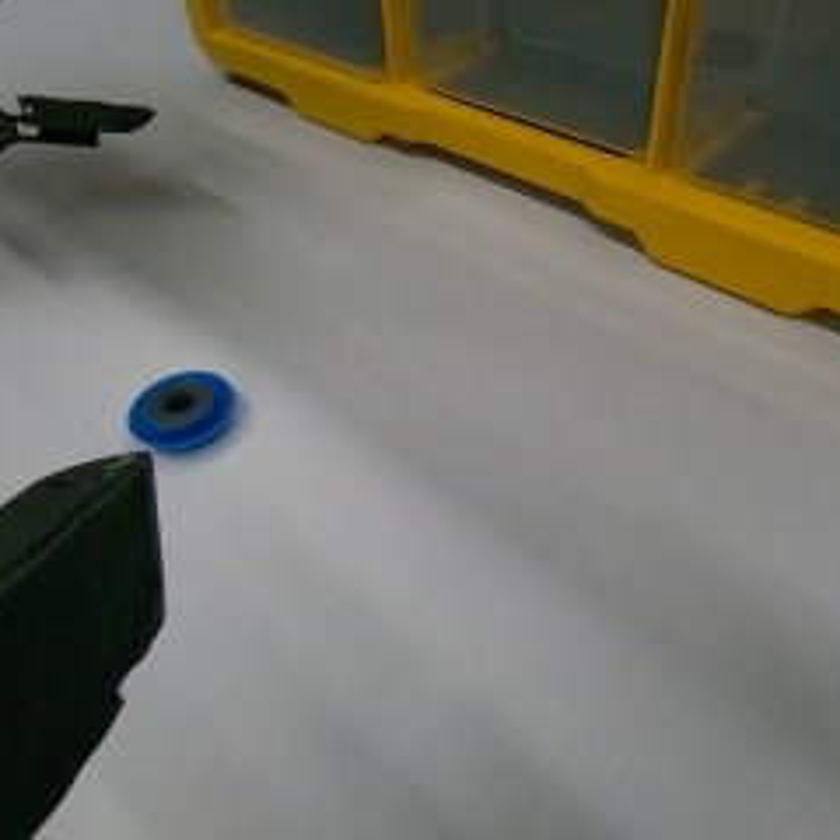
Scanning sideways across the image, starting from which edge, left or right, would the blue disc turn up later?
right
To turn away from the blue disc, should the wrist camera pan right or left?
right
